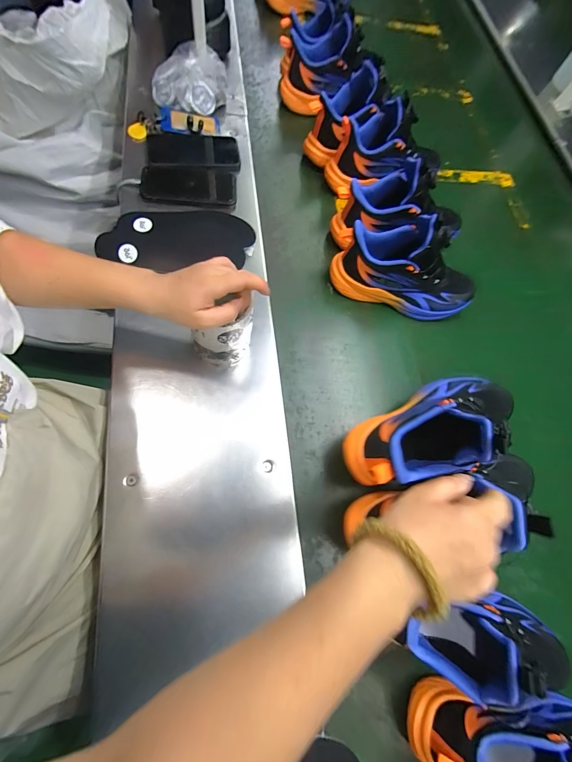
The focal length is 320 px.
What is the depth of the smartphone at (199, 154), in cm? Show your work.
Edges: (146, 148), (239, 155)
Physical span across the line of sight ≈ 17.6 cm
Apparent span = sqrt((239 - 146)^2 + (155 - 148)^2) = 93 px
Depth = focal length * physical span / apparent span = 320 * 17.6 / 93 = 60.6 cm
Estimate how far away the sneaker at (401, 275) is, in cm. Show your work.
Edges: (330, 280), (472, 281)
Physical span across the line of sight ≈ 23.1 cm
Apparent span = sqrt((472 - 330)^2 + (281 - 280)^2) = 142 px
Depth = focal length * physical span / apparent span = 320 * 23.1 / 142 = 52.1 cm
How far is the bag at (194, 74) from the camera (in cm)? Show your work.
Edges: (152, 78), (227, 78)
Physical span across the line of sight ≈ 14.8 cm
Apparent span = 227 - 152 = 75 px
Depth = focal length * physical span / apparent span = 320 * 14.8 / 75 = 63.1 cm
